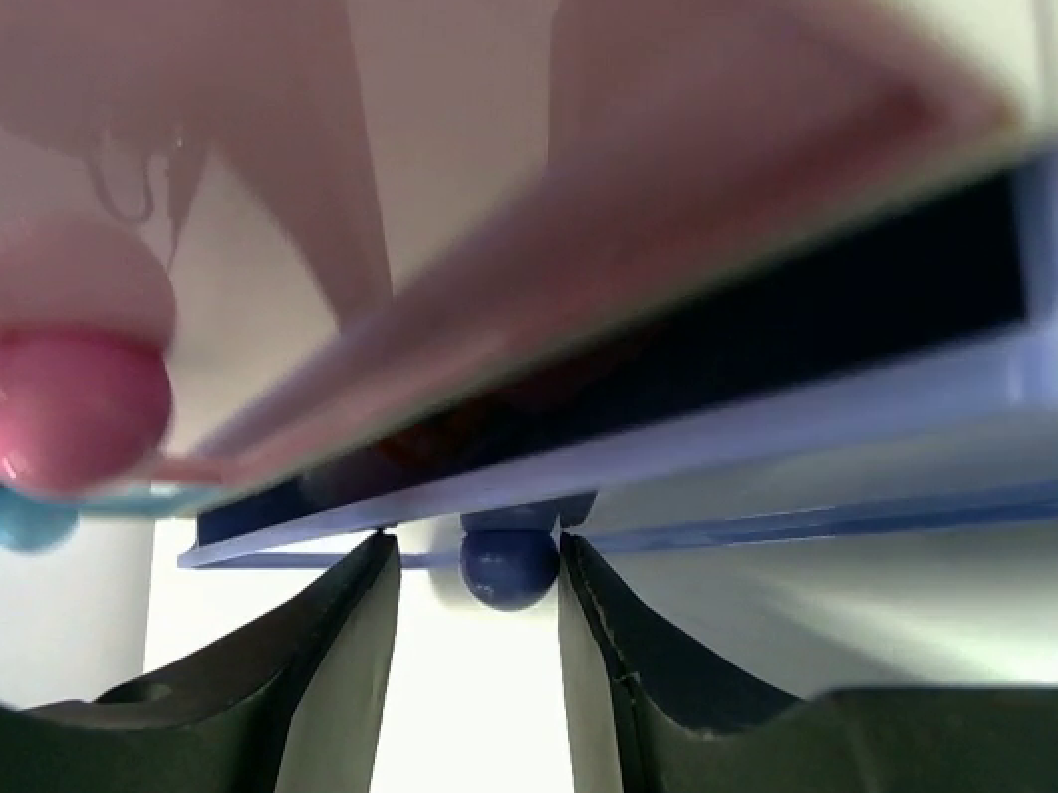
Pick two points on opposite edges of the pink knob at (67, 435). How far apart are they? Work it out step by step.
True span ≈ 1.7 cm
Endpoints: (67, 331), (67, 497)
Span in the image = 497 - 331 = 166 px
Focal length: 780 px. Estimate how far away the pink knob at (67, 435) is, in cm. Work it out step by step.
Distance from the camera = focal length * true span / span in the image = 780 * 1.7 / 166 = 8.0 cm
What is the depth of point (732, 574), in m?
0.155
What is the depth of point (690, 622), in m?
0.164
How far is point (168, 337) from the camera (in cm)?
7.8
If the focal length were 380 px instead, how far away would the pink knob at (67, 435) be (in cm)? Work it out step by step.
Distance from the camera = focal length * true span / span in the image = 380 * 1.7 / 166 = 3.9 cm
